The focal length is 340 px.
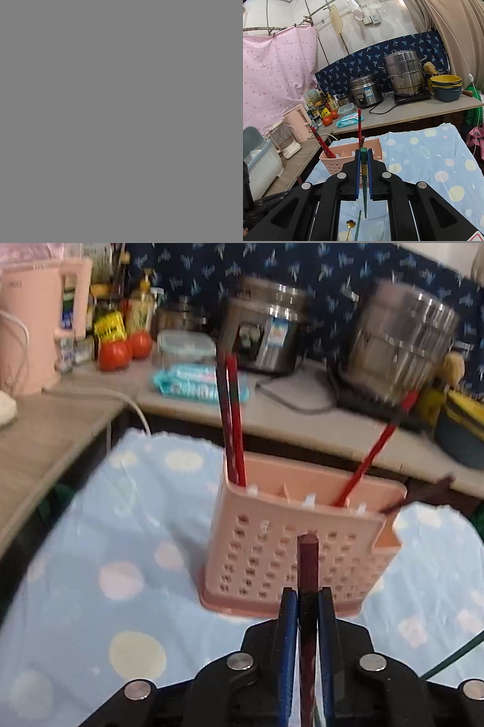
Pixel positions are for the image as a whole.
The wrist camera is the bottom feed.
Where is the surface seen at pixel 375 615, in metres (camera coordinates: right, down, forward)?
(0.153, 0.154, 0.350)

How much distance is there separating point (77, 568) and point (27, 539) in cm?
9.2

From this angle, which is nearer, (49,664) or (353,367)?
(49,664)

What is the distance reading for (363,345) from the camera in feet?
2.492

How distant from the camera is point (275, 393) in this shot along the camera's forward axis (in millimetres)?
805

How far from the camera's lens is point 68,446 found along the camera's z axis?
16.68 inches

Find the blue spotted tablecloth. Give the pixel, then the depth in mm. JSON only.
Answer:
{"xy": [87, 601], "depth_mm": 294}

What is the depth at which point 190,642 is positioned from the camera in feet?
0.942

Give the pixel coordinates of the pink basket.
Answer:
[289,548]

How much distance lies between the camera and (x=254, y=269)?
0.958 meters

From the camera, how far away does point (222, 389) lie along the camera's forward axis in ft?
0.857

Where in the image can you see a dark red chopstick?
(306, 646)

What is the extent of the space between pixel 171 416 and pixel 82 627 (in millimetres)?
454

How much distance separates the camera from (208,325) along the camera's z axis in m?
1.020

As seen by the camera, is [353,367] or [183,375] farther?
[353,367]

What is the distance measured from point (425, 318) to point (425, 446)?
341 millimetres

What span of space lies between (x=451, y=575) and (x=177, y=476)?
44.4 cm

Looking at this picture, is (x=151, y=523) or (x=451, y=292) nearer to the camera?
(x=151, y=523)

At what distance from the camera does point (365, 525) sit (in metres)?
0.264

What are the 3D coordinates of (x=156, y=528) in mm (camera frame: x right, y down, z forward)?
(-104, 50, 392)
